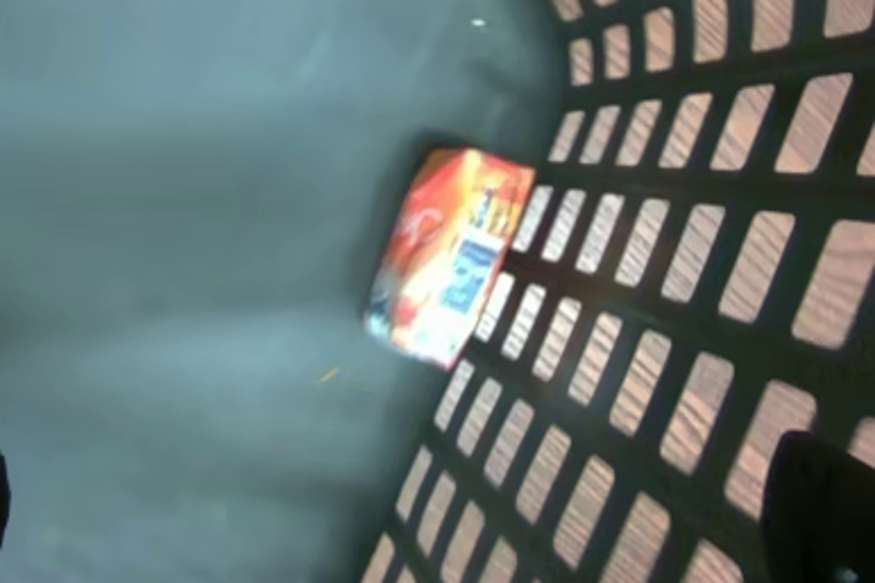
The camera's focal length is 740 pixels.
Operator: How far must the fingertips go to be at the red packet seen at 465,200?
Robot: about 160 millimetres
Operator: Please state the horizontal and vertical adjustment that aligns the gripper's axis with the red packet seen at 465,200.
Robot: right by 31 millimetres and down by 34 millimetres
